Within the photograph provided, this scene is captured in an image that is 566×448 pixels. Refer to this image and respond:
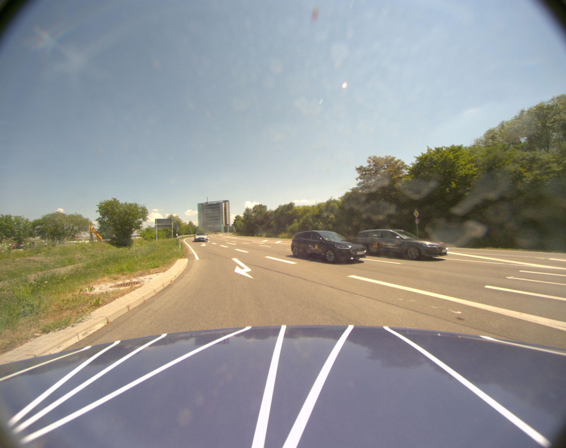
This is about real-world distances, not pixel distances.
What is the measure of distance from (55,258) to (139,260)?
46.5ft

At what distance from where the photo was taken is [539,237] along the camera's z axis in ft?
46.0

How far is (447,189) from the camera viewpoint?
19.5 metres

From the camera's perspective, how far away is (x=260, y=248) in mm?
18298

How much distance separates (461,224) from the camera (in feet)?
59.6

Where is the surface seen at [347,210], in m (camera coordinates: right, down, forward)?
(9.54, -2.27, 29.68)

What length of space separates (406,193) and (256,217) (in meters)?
47.2

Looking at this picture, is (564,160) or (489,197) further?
(489,197)

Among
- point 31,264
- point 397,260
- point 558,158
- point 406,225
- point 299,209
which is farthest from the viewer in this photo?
point 299,209

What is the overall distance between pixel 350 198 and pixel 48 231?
225 feet

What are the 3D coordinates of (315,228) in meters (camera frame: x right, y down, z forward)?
(5.52, 0.48, 35.33)

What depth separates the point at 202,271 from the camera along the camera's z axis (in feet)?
26.4

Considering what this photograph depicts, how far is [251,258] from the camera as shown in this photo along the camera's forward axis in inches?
455

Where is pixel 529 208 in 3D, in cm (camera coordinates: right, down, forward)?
(1900, -136, 1540)

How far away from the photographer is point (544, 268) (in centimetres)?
784

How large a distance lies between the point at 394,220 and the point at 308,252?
18519 millimetres

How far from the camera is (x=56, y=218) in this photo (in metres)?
49.4

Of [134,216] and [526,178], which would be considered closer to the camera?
[526,178]

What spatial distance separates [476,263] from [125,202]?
1601 inches

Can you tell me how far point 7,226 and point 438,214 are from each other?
92.4m

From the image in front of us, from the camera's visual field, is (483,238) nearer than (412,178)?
Yes

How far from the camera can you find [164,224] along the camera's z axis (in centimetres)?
2794

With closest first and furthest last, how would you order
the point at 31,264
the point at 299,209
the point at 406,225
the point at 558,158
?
the point at 31,264 → the point at 558,158 → the point at 406,225 → the point at 299,209
